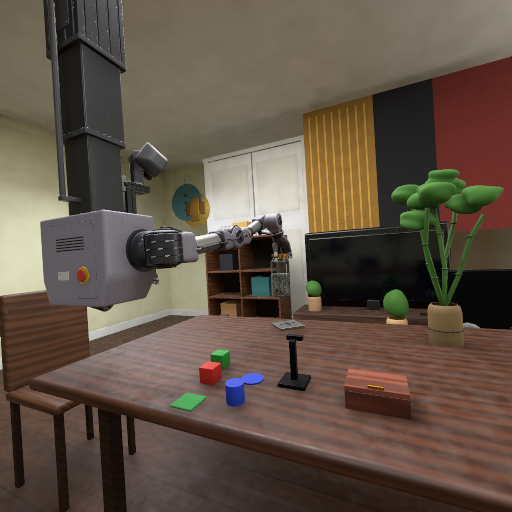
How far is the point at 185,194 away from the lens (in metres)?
4.366

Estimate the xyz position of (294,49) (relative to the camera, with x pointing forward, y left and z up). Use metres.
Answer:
(2.483, -0.355, 1.902)

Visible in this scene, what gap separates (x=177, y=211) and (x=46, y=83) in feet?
7.114

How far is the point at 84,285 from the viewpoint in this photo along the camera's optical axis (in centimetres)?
72.8

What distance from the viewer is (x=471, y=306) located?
1.787m

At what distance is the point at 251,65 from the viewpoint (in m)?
2.660

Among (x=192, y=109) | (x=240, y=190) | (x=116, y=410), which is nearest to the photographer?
(x=116, y=410)

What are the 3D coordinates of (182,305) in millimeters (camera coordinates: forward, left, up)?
(5570, 1519, -1023)

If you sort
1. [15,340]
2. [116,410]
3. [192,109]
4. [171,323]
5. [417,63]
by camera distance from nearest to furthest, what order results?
[116,410], [15,340], [417,63], [192,109], [171,323]

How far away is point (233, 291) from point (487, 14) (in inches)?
140.91

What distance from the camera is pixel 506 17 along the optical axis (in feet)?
7.430

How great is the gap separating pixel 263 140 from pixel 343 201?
1.987 meters

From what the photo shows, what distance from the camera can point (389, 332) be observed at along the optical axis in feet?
3.979

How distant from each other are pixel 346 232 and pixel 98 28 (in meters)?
2.615

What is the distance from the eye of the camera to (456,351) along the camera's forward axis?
3.139 feet

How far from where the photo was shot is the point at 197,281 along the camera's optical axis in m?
5.395

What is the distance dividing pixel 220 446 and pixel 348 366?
1.184 metres

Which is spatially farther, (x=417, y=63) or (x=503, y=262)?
(x=503, y=262)

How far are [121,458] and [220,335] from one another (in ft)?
2.065

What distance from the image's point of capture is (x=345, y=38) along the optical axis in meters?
2.389

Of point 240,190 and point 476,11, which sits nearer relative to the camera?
point 476,11

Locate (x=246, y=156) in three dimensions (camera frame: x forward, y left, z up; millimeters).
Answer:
(3917, 138, 1445)

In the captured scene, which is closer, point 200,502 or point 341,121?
point 200,502
